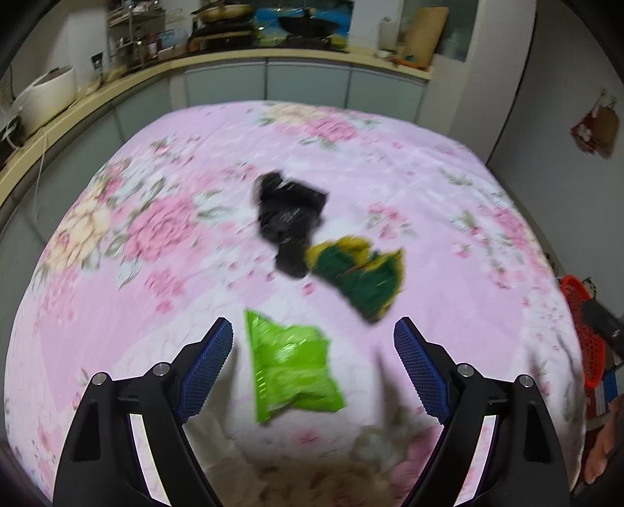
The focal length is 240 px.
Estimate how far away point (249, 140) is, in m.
0.28
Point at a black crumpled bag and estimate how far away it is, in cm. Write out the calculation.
Position in the image: (289, 218)
Edges: (275, 258), (295, 180)
Size in pixels = √((295 - 275)² + (258 - 180)²) = 81 px
Real size ≈ 5.7 cm
Depth = focal length · real size / size in pixels = 240 · 5.7 / 81 = 16.9 cm
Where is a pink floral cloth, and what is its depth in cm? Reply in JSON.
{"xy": [156, 242], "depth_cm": 17.5}
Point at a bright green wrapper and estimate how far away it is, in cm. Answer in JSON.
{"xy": [291, 369], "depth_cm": 11.0}
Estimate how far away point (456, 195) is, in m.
0.26
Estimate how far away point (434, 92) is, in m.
0.79
